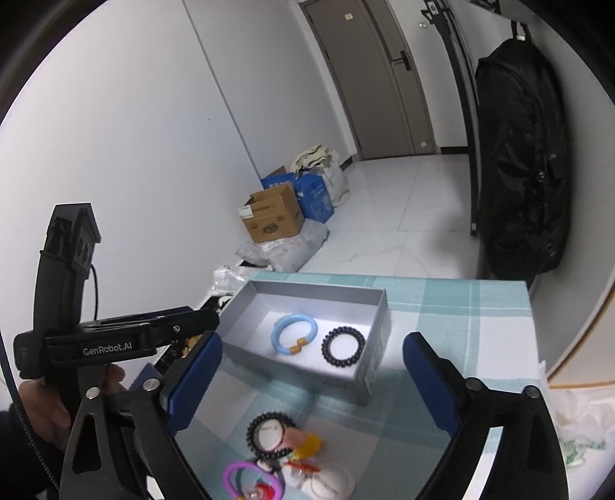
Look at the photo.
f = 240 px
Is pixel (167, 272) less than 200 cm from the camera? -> yes
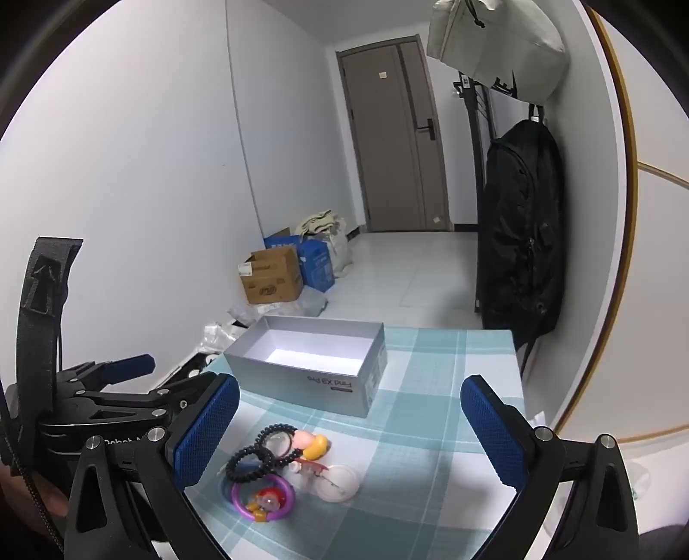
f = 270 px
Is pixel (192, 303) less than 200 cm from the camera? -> yes
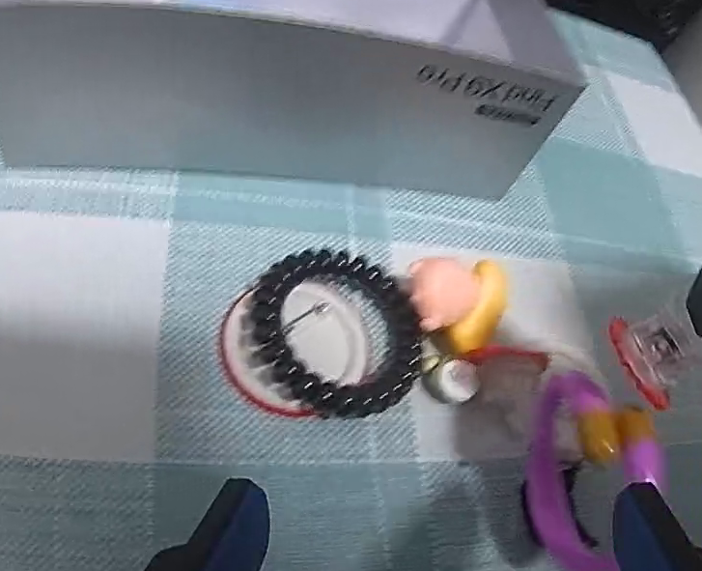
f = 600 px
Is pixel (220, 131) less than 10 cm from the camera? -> no
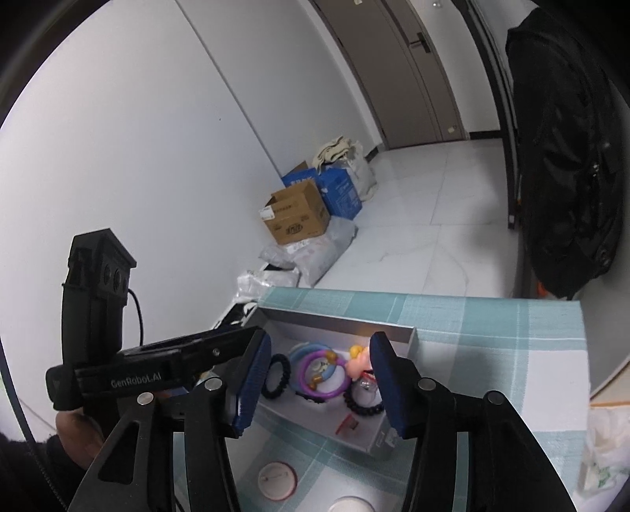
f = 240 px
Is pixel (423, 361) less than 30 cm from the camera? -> yes
